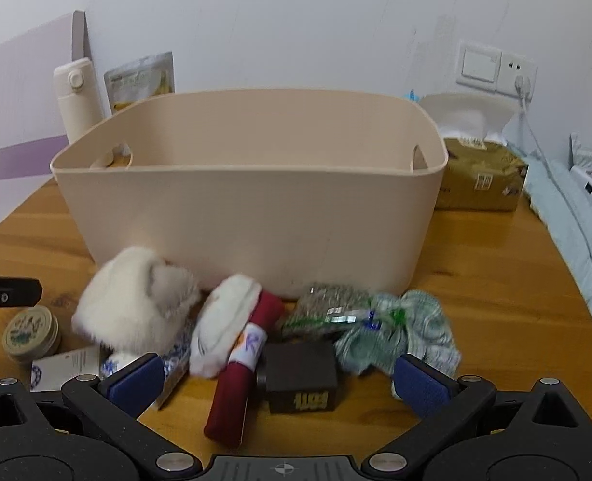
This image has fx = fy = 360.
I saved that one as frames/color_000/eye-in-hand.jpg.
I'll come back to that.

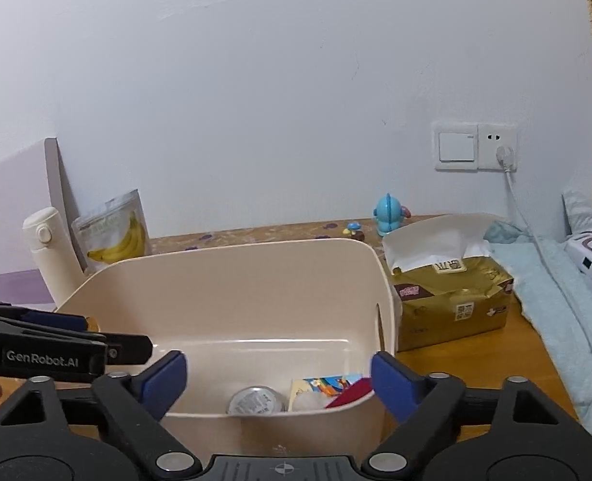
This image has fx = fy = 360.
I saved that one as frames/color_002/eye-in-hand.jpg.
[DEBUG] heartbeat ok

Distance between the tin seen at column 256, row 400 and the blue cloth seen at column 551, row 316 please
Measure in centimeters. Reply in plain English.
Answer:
Approximately 35.0 cm.
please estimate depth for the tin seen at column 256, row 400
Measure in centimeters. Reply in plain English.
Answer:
I'd say 29.3 cm.
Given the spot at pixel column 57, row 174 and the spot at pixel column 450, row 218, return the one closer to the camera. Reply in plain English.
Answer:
The spot at pixel column 450, row 218 is nearer the lens.
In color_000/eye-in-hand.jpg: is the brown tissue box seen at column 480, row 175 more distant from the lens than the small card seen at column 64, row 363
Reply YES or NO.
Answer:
YES
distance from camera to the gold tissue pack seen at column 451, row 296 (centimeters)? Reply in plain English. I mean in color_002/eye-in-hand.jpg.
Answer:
The gold tissue pack seen at column 451, row 296 sits about 33.0 cm away.
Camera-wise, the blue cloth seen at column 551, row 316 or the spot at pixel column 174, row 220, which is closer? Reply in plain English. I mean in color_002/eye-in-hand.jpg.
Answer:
That would be the blue cloth seen at column 551, row 316.
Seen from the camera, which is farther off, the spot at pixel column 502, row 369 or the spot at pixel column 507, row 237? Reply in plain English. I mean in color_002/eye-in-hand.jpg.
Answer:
The spot at pixel column 507, row 237, it's more distant.
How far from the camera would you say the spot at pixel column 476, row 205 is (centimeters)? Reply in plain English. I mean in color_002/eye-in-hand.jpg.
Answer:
It's roughly 64.9 cm from the lens.
